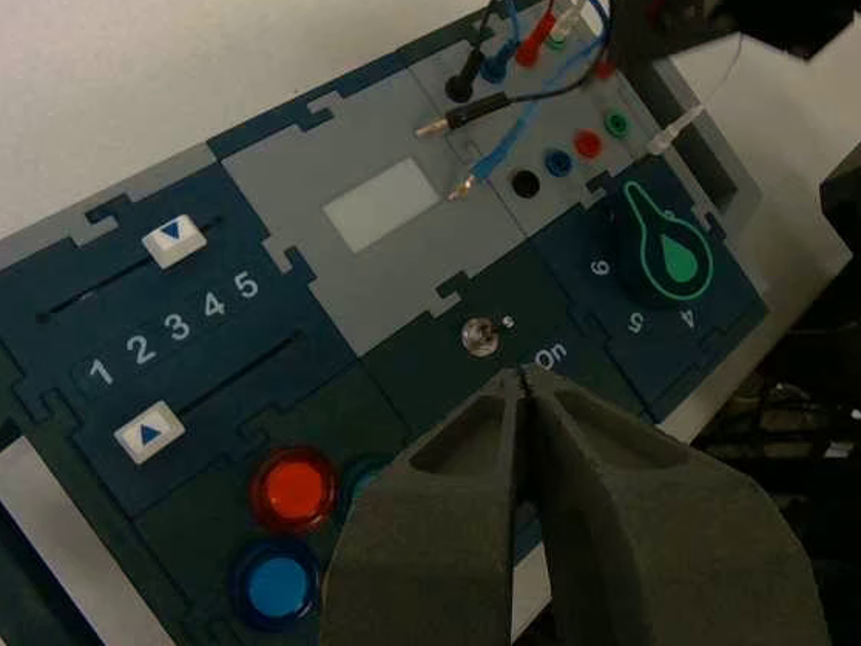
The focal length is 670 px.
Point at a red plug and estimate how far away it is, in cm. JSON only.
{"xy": [526, 53], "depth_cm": 33.4}
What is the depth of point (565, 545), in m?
0.110
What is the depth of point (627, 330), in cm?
32.4
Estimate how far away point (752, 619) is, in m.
0.069
